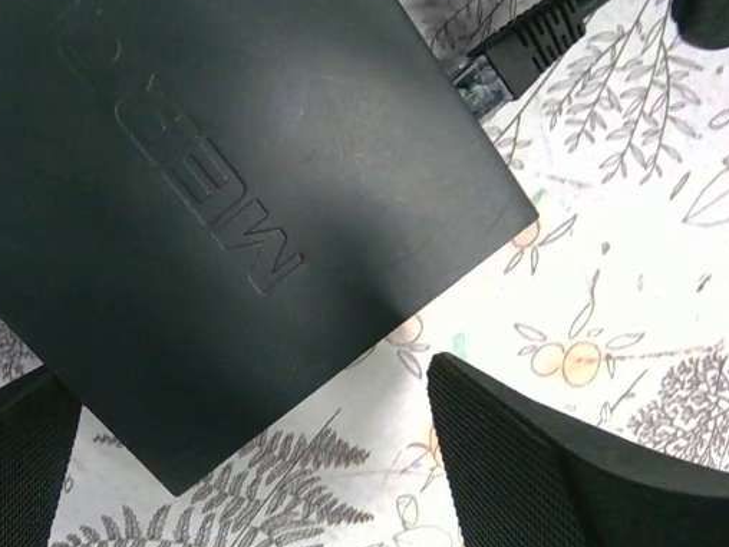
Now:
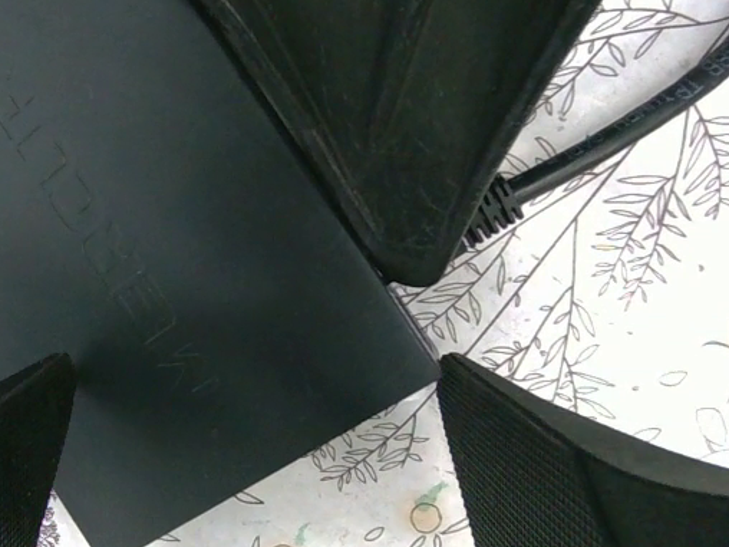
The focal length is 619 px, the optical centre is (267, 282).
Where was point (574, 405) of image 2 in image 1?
[666, 92]
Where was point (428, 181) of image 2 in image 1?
out of view
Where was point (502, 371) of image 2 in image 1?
[605, 60]
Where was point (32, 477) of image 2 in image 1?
on the gripper
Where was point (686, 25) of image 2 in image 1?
out of view
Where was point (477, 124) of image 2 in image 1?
moved
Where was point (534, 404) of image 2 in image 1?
on the gripper
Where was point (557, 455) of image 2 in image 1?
on the gripper
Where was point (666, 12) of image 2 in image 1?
out of view
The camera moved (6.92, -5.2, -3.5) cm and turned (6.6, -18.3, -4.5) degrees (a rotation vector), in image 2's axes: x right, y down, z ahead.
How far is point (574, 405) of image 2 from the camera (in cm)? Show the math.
Same point in image 1: (666, 92)
Lens distortion: small
With the camera's turn undone = (666, 92) rotated by (-6.6, 18.3, 4.5) degrees = (1030, 169)
Disparity in x = 1030 - 574 = 456 px
Pixels from centre = 1030 - 267 = 763 px
Depth = (focal length · move right - pixels from centre · move ahead) / disparity = (619 · 6.92 - 763 · (-3.5)) / 456 = (4283.48 - (-2670.5)) / 456 = 6953.98 / 456 = 15.2 cm
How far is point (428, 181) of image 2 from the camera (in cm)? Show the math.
Same point in image 1: out of view, so can't triangulate
Estimated depth ≈ 11.6 cm
